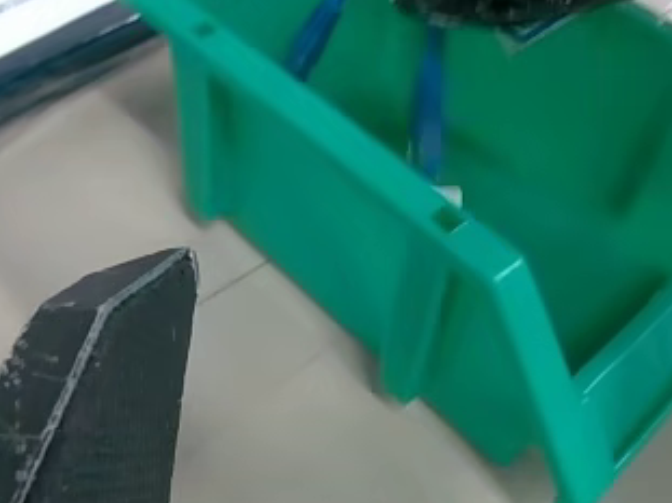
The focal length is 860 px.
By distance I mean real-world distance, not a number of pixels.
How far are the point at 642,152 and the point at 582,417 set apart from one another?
0.10 meters

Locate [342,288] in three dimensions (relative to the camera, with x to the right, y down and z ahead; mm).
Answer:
(2, 10, 238)

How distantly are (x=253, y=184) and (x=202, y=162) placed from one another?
0.67 inches

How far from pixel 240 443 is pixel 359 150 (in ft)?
0.27

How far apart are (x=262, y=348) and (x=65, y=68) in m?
0.13

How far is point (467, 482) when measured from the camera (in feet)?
0.71

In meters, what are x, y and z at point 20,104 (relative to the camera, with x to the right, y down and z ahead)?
(-0.107, -0.050, 0.291)

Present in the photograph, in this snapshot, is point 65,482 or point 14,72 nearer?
point 65,482

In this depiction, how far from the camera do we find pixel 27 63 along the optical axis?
0.947ft

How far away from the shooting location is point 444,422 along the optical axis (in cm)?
22.9

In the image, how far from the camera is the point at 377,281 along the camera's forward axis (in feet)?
0.74

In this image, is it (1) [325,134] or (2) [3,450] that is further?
(1) [325,134]

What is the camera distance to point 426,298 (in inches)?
7.96

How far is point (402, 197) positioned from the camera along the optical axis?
7.33 inches

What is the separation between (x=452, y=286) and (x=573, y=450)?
46mm

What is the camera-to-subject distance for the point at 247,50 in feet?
0.71

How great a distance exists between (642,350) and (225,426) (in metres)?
0.11

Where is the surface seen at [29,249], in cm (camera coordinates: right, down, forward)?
(-9.3, -0.1, 26.2)

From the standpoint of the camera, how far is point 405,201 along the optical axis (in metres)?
0.18

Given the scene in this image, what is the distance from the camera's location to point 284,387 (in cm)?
23.4

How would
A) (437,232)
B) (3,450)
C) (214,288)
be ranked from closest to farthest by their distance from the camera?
(3,450)
(437,232)
(214,288)

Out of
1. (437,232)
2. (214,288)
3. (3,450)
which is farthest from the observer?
(214,288)
